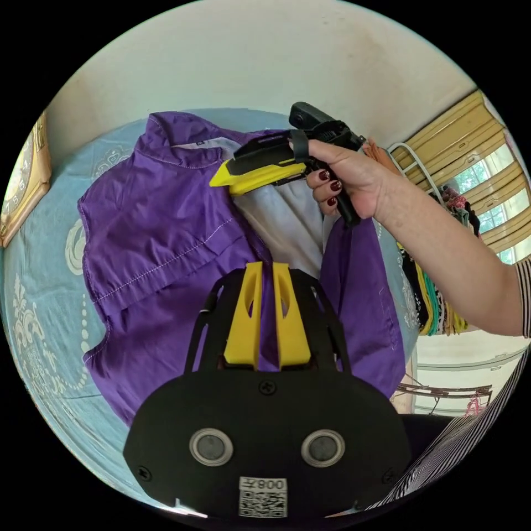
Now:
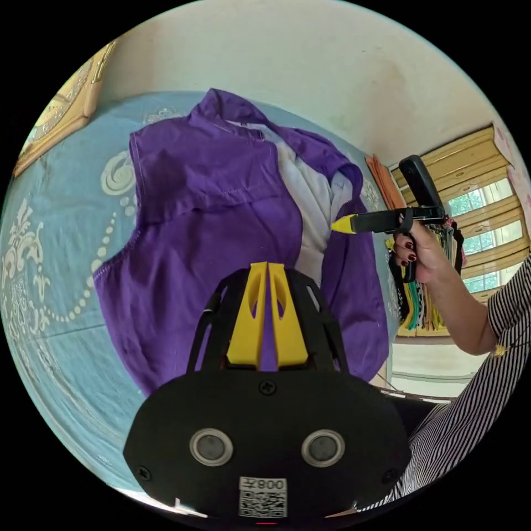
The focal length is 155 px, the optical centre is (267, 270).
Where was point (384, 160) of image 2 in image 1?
[381, 142]
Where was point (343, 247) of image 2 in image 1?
[341, 275]
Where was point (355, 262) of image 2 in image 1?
[360, 288]
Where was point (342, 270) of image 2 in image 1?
[344, 304]
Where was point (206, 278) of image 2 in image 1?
[177, 362]
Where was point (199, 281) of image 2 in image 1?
[171, 366]
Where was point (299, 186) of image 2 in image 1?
[278, 210]
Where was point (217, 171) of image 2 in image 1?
[166, 228]
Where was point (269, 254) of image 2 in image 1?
hidden
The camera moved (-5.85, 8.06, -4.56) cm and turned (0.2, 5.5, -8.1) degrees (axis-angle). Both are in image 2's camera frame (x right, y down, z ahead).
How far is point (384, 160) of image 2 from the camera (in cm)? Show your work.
Same point in image 1: (381, 142)
Lens distortion: too large to triangulate
Depth ~ 85.9 cm
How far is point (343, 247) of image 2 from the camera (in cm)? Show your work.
Same point in image 1: (341, 275)
Lens distortion: too large to triangulate
Depth ~ 31.6 cm
